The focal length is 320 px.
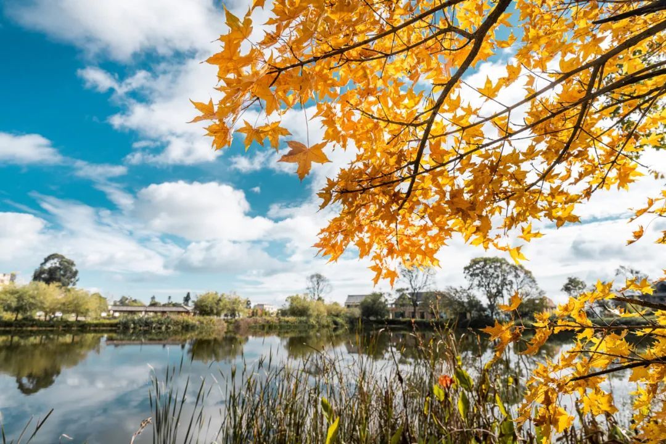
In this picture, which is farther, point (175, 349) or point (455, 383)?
point (175, 349)

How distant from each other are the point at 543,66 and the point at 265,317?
32318 mm

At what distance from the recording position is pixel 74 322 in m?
26.7

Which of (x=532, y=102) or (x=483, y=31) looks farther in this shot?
(x=532, y=102)

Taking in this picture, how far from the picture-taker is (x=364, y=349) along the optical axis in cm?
235

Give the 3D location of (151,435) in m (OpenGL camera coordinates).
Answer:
(-3.22, -3.78, -5.62)

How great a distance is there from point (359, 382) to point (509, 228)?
129 cm

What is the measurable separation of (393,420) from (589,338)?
1.35 metres

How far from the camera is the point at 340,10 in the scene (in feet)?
2.48

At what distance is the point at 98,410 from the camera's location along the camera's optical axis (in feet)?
24.0

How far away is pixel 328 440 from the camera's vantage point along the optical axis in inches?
48.4

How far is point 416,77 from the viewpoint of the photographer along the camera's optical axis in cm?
129

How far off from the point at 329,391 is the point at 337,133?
5.52 feet

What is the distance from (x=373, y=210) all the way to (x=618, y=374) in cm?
1151

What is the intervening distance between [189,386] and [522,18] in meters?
10.2

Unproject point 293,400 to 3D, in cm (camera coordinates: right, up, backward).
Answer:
(-26, -117, -208)

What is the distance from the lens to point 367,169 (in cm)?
106

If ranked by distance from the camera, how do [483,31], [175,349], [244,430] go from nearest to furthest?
[483,31] < [244,430] < [175,349]

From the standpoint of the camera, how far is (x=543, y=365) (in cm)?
108

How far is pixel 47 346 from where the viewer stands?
52.0ft

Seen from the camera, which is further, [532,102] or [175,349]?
[175,349]

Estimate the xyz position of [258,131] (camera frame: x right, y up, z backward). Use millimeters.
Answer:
(-204, 248, -873)

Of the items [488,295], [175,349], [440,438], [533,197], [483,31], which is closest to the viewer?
[483,31]
